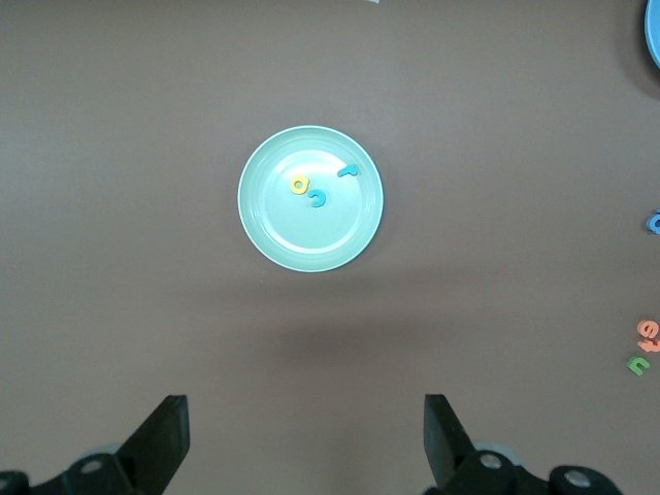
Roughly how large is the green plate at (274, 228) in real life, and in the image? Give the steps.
Physical span ~ 20.0 cm
Opposite edges: (245, 166), (376, 231)
Span in pixels = sqrt((376 - 245)**2 + (231 - 166)**2) = 146 px
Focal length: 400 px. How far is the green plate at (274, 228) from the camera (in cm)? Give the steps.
Depth = focal length * physical span / span in pixels = 400 * 20.0 / 146 = 54.8 cm
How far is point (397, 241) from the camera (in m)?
0.57
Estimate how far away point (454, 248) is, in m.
0.57
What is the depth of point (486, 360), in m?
0.59
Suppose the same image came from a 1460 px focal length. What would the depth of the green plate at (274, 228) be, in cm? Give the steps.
Depth = focal length * physical span / span in pixels = 1460 * 20.0 / 146 = 200.0 cm
